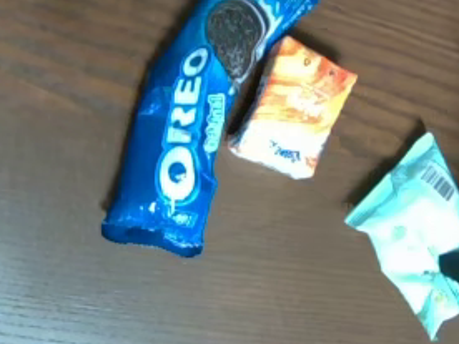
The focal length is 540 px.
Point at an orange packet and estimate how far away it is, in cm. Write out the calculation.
Pixel: (305, 85)
Edge pixels: (266, 165), (321, 55)
Apparent size = √((321 - 266)² + (165 - 55)²) = 123 px
True size ≈ 7.2 cm
Depth = focal length × true size / apparent size = 540 × 7.2 / 123 = 31.6 cm
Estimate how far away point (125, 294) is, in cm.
33.1
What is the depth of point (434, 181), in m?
0.351
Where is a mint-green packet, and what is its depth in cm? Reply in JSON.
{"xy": [413, 216], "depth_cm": 35.5}
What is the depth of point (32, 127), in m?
0.307
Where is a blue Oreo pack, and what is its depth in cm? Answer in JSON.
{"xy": [258, 0], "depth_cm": 30.5}
